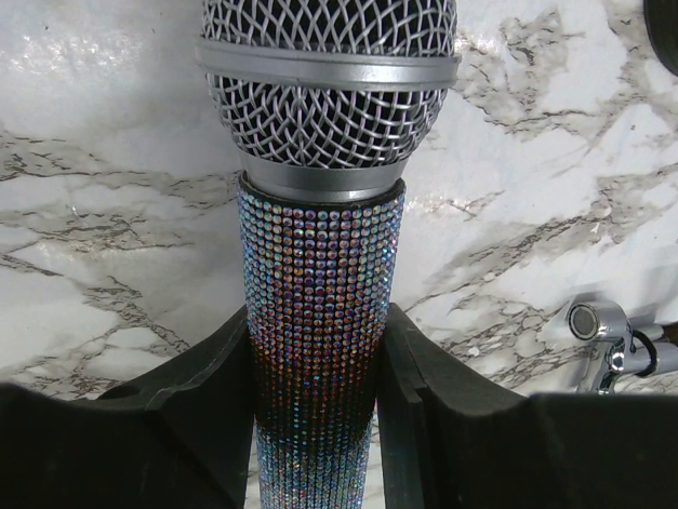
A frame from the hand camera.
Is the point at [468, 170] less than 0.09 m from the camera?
No
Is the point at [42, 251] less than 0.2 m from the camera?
Yes
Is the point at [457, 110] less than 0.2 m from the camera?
Yes
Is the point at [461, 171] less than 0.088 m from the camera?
No
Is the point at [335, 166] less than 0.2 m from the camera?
Yes
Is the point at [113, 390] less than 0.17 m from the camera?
Yes
